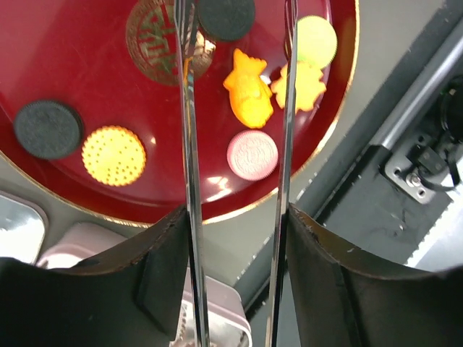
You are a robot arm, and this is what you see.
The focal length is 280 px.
If the image were rotated a full 360 degrees, which side would the round orange biscuit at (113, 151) be on, right or left?
Answer:
left
Is the black round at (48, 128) inside a full-height crop that spans from the image's right edge to the gripper?
Answer:
no
